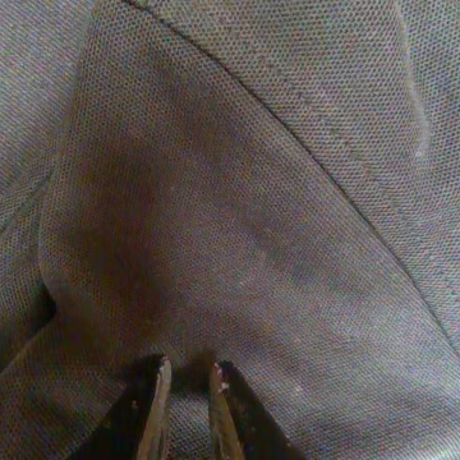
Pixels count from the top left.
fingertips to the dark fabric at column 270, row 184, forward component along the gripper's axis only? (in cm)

Around 2.5 centimetres

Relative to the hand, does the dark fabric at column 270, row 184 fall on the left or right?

Right

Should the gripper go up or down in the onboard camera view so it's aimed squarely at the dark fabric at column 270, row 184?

Up

